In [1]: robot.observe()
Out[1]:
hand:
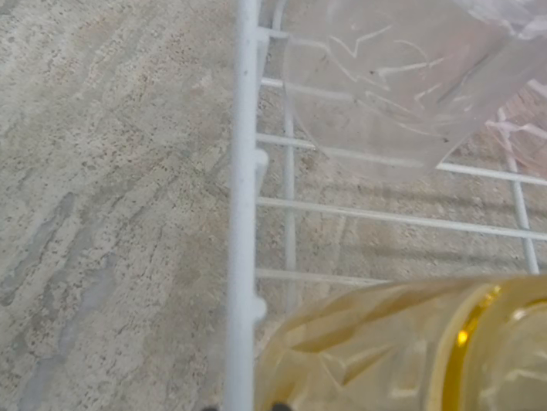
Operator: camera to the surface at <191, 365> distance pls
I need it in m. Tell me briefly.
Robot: 0.195 m or so.
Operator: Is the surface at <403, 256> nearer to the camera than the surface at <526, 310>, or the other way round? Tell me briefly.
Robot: That would be the surface at <526, 310>.
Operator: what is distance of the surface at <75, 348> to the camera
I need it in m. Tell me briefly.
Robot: 0.183 m or so.
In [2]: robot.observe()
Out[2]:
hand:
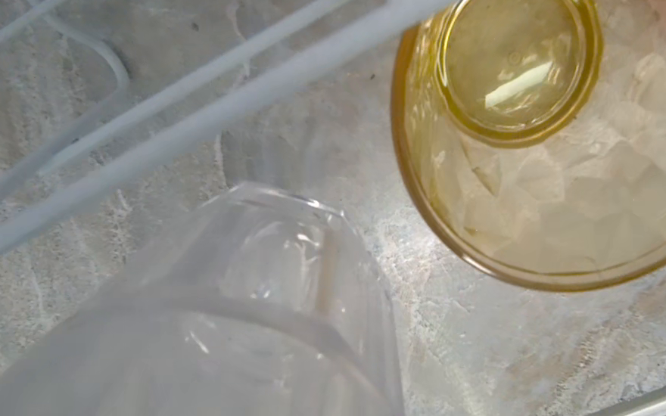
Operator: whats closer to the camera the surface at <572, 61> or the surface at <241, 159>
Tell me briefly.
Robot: Pretty sure it's the surface at <572, 61>.
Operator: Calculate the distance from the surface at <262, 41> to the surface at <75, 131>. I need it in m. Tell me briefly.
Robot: About 0.086 m, straight-line.
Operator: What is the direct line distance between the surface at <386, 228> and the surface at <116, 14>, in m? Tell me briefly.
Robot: About 0.128 m.
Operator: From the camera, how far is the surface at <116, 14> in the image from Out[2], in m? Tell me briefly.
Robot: It's about 0.204 m away.
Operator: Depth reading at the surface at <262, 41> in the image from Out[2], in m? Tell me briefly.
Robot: It's 0.199 m away.
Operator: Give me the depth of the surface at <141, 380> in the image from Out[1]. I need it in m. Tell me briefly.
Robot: Maybe 0.188 m.
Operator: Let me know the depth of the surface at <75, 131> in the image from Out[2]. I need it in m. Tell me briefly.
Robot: 0.223 m, roughly.
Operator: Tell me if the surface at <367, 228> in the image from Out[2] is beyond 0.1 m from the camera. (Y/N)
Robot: Y
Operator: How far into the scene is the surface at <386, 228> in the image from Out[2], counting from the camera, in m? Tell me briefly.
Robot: Depth: 0.218 m.
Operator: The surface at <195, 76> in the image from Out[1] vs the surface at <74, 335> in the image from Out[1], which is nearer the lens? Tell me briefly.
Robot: The surface at <74, 335> in the image from Out[1] is closer.
